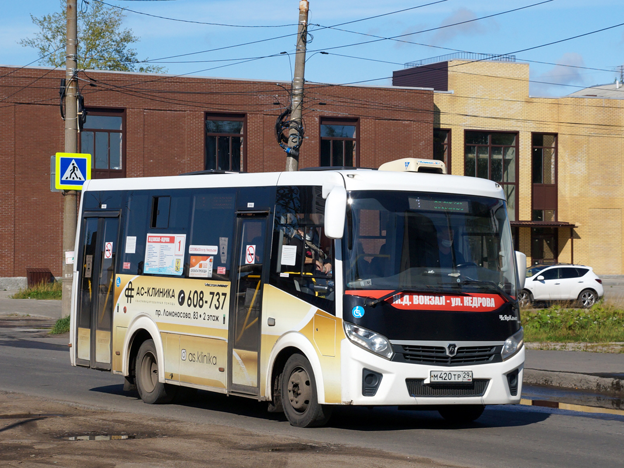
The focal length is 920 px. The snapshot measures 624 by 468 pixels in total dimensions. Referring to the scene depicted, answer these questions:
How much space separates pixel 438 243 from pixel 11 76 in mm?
34750

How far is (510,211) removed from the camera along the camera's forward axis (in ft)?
169

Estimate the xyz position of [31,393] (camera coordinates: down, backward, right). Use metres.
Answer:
(2.08, -11.89, -3.66)

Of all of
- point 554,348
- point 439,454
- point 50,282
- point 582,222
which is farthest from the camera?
point 582,222

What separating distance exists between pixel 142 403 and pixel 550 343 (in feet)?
31.0

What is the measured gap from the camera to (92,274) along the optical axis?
12.5 m

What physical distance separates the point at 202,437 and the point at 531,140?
149 feet

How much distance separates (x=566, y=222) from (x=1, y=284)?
100 ft

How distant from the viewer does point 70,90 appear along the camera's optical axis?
66.5 feet

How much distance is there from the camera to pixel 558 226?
51.9 meters

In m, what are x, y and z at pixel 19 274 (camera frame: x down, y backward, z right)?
(1.77, -40.40, -12.97)

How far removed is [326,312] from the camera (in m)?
9.05

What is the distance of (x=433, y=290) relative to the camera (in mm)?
9096

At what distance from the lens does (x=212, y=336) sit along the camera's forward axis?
412 inches

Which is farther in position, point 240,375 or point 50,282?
point 50,282

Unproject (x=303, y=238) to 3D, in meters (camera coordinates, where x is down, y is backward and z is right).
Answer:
(0.05, -9.50, -0.08)

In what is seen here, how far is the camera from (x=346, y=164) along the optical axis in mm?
45765

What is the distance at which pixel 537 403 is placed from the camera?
39.2 ft

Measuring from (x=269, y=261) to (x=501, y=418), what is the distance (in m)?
3.30

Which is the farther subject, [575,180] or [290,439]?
[575,180]

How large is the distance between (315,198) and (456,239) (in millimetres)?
1514

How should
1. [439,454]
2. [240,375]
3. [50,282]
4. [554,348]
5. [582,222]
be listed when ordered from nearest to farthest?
[439,454], [240,375], [554,348], [50,282], [582,222]
